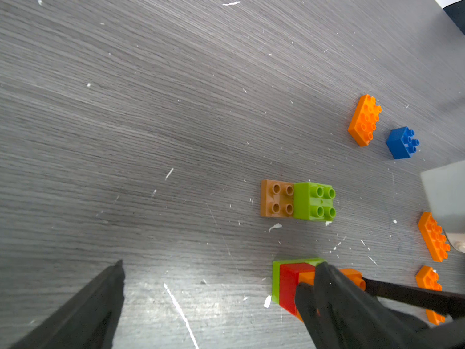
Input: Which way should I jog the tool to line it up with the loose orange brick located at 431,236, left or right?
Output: Right.
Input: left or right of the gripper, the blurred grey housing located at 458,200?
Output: Right.
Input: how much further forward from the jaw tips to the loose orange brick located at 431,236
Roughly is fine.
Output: 17 centimeters.
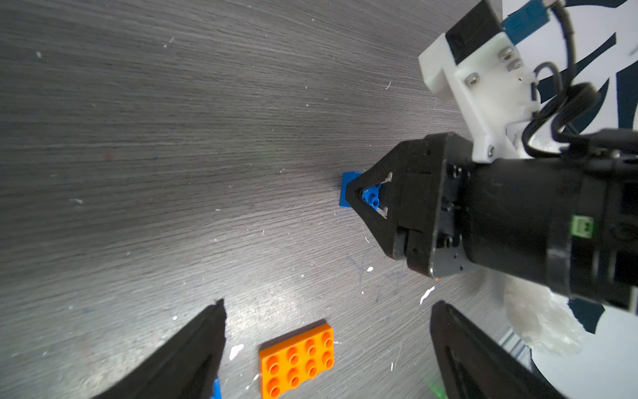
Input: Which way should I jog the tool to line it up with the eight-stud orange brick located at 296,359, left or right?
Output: Left.
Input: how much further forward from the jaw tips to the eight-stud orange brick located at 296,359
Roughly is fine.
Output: 4 centimeters.
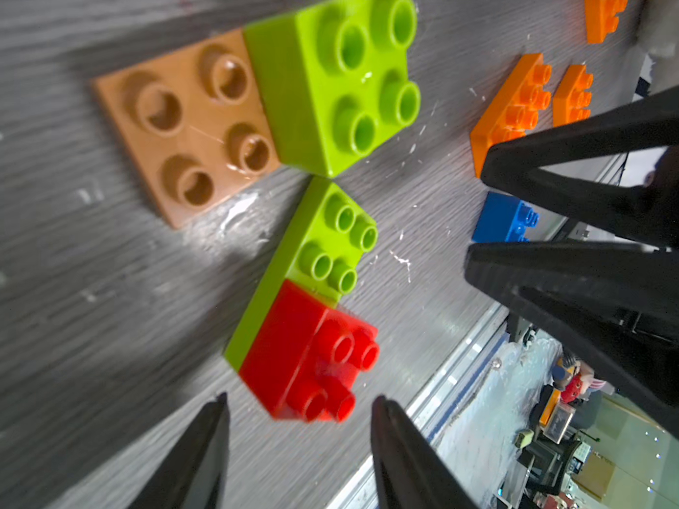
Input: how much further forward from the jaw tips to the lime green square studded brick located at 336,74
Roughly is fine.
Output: 1 centimeter.
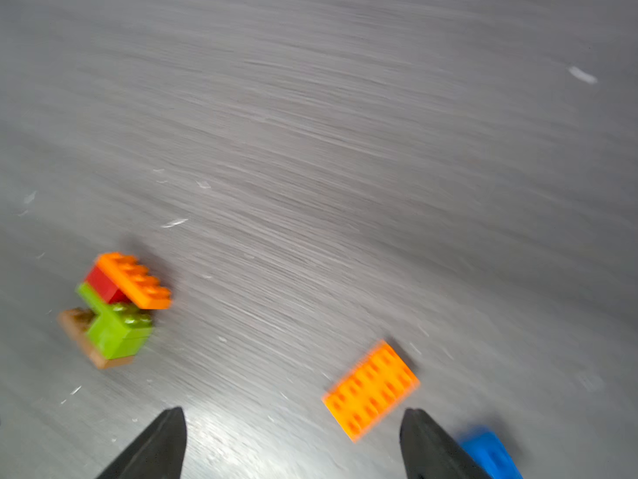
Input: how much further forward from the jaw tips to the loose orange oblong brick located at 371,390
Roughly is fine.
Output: 9 centimeters.
